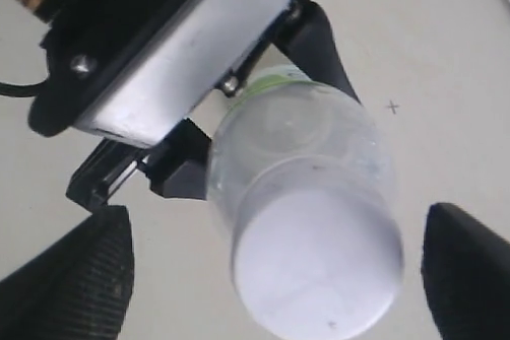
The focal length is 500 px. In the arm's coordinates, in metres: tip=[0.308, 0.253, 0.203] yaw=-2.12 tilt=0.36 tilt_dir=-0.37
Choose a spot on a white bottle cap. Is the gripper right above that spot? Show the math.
White bottle cap: at (319, 261)
Where the gripper would land: (280, 242)
Offset right in the picture ≈ 0.009 m
Offset up in the picture ≈ -0.003 m
Picture right, in the arm's axes = (cos(yaw), sin(yaw)) = (cos(-2.12), sin(-2.12)) = (-0.522, -0.853)
Picture up, in the arm's axes = (-sin(yaw), cos(yaw)) = (0.853, -0.522)
Move = offset right · picture right + offset up · picture up = 0.009 · (-0.522, -0.853) + (-0.003) · (0.853, -0.522) = (-0.007, -0.006) m
Goal = tip + move = (0.308, 0.253) + (-0.007, -0.006) = (0.301, 0.247) m
Length of the move = √((-0.007)² + (-0.006)²) = 0.009 m
Lined up (within 0.02 m)? 0.009 < 0.02, so yes
